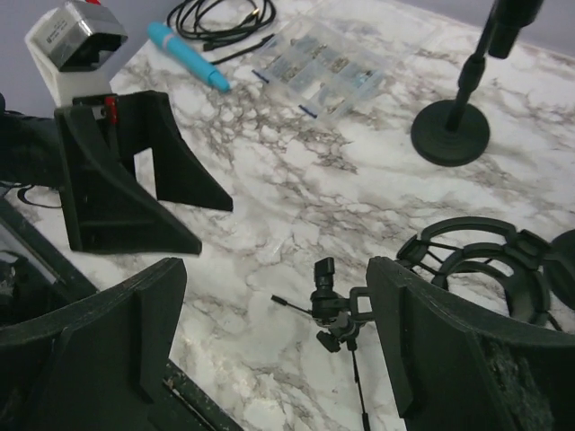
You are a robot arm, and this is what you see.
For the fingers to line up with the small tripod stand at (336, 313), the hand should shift 32 mm to the right.
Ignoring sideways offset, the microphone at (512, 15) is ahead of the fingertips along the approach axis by 213 mm.
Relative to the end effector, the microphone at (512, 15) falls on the right.
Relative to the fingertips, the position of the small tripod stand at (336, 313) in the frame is lower.
